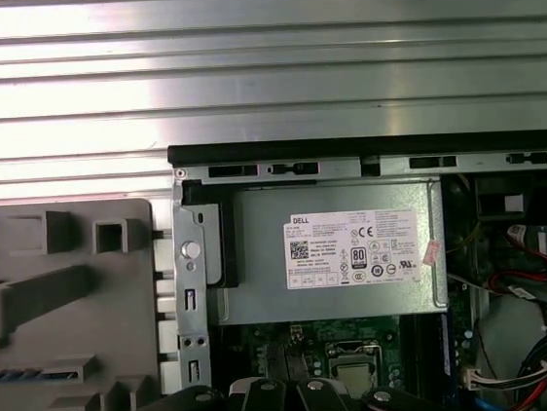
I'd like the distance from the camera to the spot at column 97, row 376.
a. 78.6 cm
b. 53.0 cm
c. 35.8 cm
c

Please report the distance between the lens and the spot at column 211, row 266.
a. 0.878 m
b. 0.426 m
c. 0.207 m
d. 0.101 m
c

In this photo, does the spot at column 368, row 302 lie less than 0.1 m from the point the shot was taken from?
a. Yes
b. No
b

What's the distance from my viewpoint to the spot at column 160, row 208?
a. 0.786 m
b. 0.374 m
b

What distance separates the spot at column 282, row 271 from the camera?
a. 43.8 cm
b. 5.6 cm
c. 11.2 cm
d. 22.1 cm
d

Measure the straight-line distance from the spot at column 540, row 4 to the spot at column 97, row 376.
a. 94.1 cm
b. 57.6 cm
b

